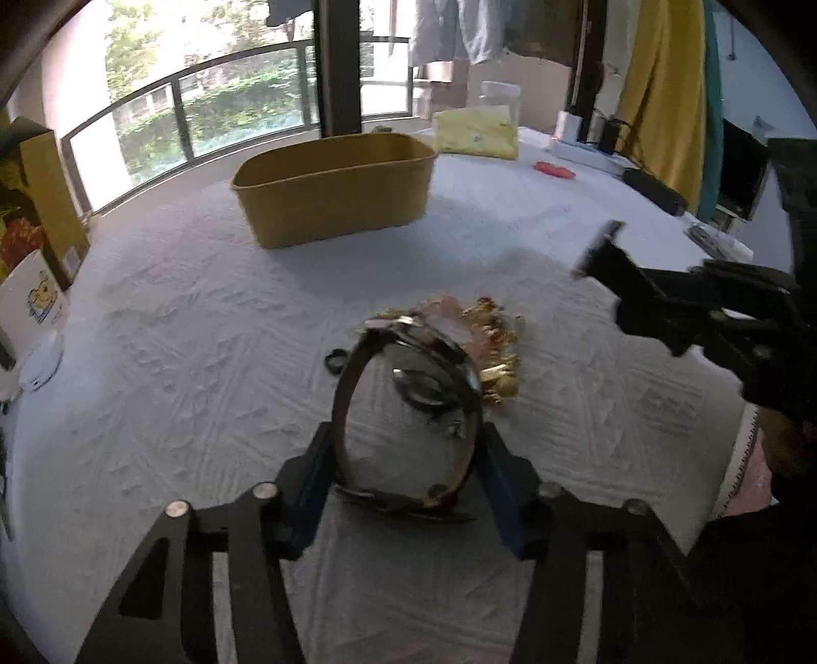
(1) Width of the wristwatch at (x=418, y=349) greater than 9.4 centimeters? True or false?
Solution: False.
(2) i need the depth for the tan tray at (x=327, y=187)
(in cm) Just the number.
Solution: 18.5
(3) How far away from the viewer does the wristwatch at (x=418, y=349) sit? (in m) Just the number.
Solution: 0.104
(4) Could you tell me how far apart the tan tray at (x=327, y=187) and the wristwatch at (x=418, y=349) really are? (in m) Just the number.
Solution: 0.146
